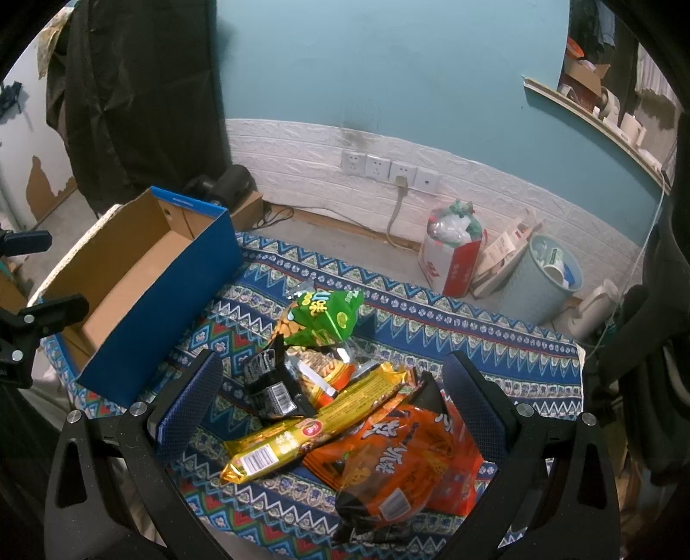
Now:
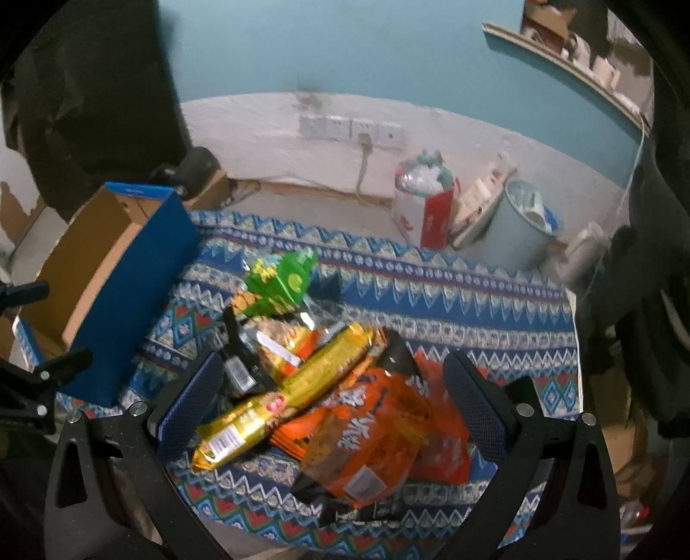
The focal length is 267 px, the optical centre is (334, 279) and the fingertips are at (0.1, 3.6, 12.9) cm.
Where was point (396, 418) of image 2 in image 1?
[424, 450]
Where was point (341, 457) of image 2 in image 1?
[379, 479]
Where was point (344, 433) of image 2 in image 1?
[381, 459]
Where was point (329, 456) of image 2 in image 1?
[368, 478]
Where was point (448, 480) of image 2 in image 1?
[454, 511]
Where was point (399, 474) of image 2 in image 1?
[423, 499]
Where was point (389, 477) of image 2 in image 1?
[415, 501]
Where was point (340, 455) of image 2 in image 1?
[378, 477]
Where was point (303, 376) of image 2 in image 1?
[340, 406]
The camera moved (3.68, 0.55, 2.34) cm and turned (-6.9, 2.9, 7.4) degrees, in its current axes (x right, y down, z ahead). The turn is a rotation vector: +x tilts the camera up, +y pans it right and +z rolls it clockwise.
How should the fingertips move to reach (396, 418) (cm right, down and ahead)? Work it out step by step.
In image 1: (424, 450)
Lens distortion: too large to triangulate
Depth by eye: about 18.0 cm
Right of the camera: about 4.7 cm
Down from the camera: about 10.7 cm
Offset = (right, down, depth) - fingertips = (4.7, 10.7, 18.0) - (0.1, 3.6, 12.9) = (4.6, 7.1, 5.1) cm
Is that point where the fingertips would close? no
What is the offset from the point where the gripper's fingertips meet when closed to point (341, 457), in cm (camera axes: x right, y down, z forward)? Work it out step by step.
In image 1: (379, 479)
Lens distortion: too large to triangulate
Depth by eye: about 14.5 cm
Right of the camera: about 0.4 cm
Down from the camera: about 11.6 cm
Offset = (right, down, depth) - fingertips = (0.4, 11.6, 14.5) - (0.1, 3.6, 12.9) = (0.3, 8.0, 1.6) cm
Is that point where the fingertips would close? no
